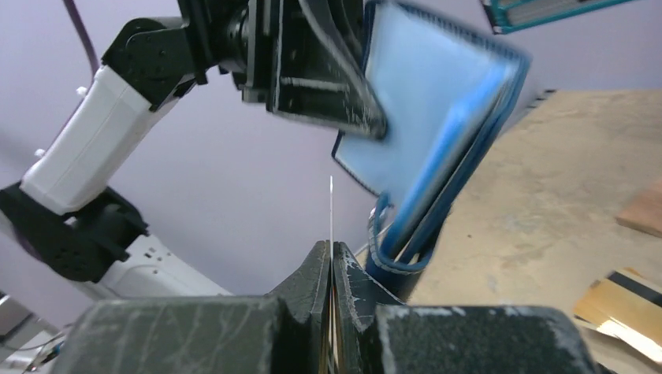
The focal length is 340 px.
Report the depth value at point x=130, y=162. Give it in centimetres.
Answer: 65.9
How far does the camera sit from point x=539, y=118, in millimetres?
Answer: 708
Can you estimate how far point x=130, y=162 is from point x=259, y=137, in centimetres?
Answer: 24.9
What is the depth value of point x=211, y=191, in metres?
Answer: 0.709
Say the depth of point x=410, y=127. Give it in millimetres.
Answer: 174
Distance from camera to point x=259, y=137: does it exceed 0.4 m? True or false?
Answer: true
